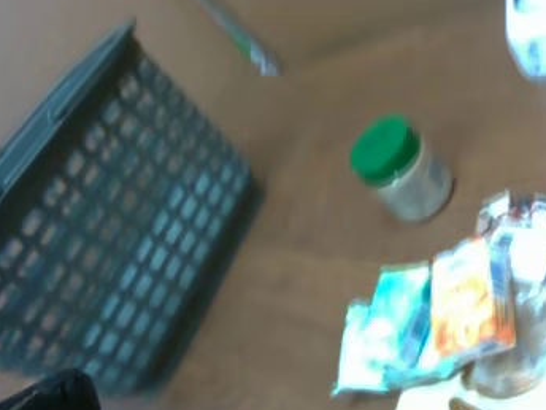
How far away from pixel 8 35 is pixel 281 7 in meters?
0.443

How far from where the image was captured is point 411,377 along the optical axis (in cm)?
36.2

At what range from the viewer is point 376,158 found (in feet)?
1.469

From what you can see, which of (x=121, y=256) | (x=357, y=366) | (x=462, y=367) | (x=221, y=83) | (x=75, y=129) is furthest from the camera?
(x=221, y=83)

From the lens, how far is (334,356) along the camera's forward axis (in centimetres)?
46.6

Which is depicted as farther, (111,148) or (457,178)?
(111,148)

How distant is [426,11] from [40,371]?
645mm

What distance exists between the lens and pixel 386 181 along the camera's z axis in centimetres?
45.0

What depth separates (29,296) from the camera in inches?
21.28

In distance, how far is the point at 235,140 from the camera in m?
0.968

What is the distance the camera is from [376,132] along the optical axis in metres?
0.471

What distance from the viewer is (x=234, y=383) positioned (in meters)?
0.551

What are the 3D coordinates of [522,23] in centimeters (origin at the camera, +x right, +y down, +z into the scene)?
(23.0, -16.8, 44.6)

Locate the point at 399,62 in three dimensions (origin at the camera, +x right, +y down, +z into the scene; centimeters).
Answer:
(17.7, -19.8, 70.2)

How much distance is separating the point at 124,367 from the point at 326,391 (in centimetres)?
26.7

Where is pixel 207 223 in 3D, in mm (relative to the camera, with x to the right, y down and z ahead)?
(-81, 23, 676)

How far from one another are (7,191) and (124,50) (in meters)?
0.200

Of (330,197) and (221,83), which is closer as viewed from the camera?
(330,197)

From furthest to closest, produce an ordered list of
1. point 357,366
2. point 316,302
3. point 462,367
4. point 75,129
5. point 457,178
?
point 75,129 > point 316,302 > point 457,178 > point 357,366 > point 462,367

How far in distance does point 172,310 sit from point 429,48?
469 mm

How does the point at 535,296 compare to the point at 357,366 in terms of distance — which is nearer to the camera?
the point at 535,296

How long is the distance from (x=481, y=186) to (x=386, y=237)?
10.7 centimetres

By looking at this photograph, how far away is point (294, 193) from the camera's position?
2.280 ft
